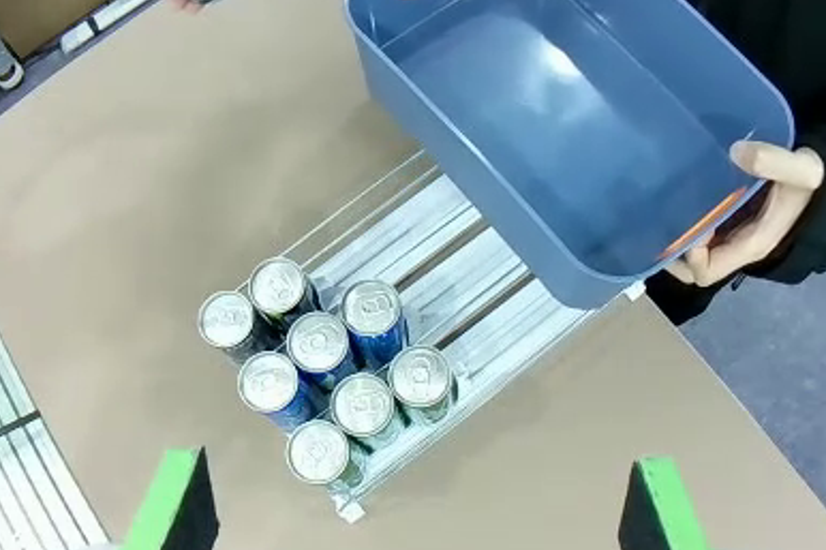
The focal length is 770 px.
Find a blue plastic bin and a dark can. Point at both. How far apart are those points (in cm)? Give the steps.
Blue plastic bin: pixel (570, 90), depth ≈ 56.7 cm
Dark can: pixel (317, 337), depth ≈ 63.8 cm
Difference in the image plane ≈ 27.7 cm
Depth difference = 63.8 - 56.7 = 7.1 cm
Total distance = sqrt(difference in the image plane^2 + depth difference^2) = sqrt(27.7^2 + 7.1^2) = 28.6 cm
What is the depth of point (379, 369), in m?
0.705
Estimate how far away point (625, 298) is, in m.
0.772
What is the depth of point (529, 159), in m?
0.554
